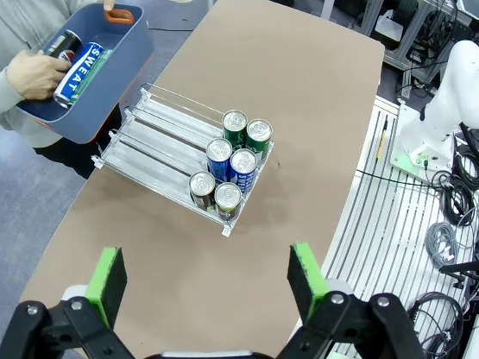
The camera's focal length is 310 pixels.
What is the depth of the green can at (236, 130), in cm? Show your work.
Physical size ≈ 4.4 cm
Opposite edges: (223, 130), (245, 130)
Size in pixels = 245 - 223 = 22 px
Depth = focal length × physical size / size in pixels = 310 × 4.4 / 22 = 62.0 cm
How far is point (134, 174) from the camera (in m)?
0.74
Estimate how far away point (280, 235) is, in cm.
66.5
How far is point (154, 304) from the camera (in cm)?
61.8
